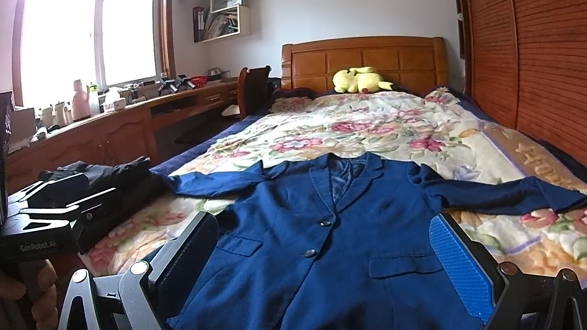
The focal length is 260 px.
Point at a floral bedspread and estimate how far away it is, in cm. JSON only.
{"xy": [467, 139], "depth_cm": 75.3}
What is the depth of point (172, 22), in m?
1.684
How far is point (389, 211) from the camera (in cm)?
45.5
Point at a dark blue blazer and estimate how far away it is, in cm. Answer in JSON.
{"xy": [322, 255], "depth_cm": 35.0}
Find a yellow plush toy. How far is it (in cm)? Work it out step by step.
Location: (356, 78)
Endpoints: (333, 81), (382, 79)
Apparent size = sqrt((382 - 333)**2 + (81 - 79)**2) = 49 px
Real size ~ 34.7 cm
Distance from the camera = focal length * real size / apparent size = 260 * 34.7 / 49 = 184.1 cm
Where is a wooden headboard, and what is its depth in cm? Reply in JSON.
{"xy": [412, 62], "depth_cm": 177.0}
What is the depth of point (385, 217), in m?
0.439
